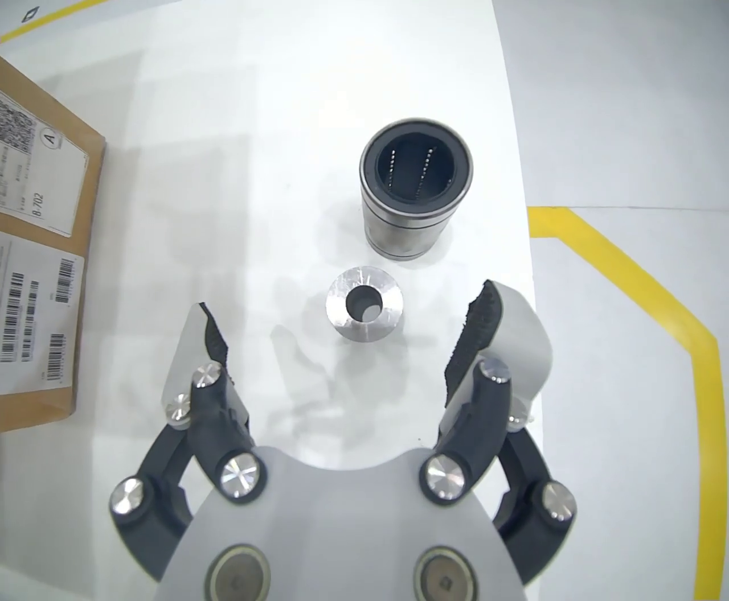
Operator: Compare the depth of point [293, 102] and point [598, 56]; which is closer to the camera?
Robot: point [293, 102]
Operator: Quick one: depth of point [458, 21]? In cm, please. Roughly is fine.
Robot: 21 cm
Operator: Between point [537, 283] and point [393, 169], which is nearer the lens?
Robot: point [393, 169]
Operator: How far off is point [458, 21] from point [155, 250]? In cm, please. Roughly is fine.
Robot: 31 cm
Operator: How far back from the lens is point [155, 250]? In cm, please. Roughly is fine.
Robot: 20 cm
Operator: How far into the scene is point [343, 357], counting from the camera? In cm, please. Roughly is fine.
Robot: 18 cm
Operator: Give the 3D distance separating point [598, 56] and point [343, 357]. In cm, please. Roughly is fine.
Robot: 141 cm
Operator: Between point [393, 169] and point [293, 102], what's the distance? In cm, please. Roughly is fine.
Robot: 13 cm
